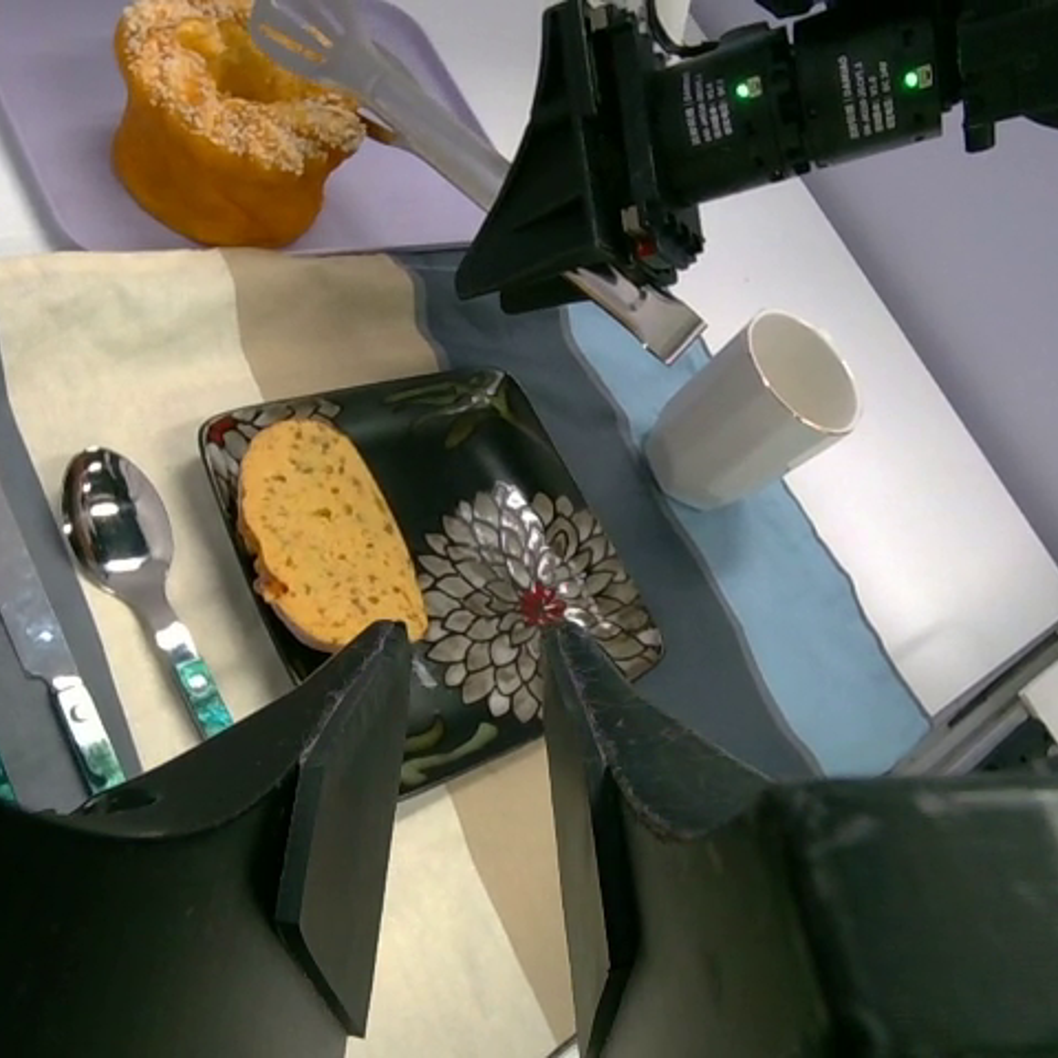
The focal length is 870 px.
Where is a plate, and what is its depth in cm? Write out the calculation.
Pixel: (510, 549)
Endpoints: (330, 393), (533, 739)
Span in the image = sqrt((533 - 330)^2 + (739 - 393)^2) = 401 px
Real span: about 19.4 cm
Depth = focal length * real span / span in the image = 870 * 19.4 / 401 = 42.1 cm
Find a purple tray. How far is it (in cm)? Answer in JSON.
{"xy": [45, 49], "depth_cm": 46.1}
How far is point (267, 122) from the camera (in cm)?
41.0
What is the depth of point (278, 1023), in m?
0.077
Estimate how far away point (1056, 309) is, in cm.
71.1
